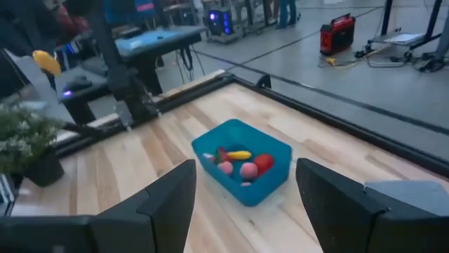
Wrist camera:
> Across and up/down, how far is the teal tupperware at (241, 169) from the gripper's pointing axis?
Right: 2.2 centimeters / down: 17.8 centimeters.
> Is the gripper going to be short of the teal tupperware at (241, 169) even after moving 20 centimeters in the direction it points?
Yep.
